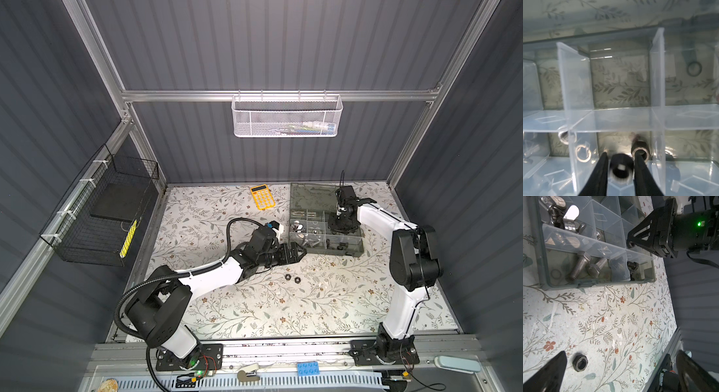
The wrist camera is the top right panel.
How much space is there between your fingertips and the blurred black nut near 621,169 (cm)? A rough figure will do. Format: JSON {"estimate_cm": 1}
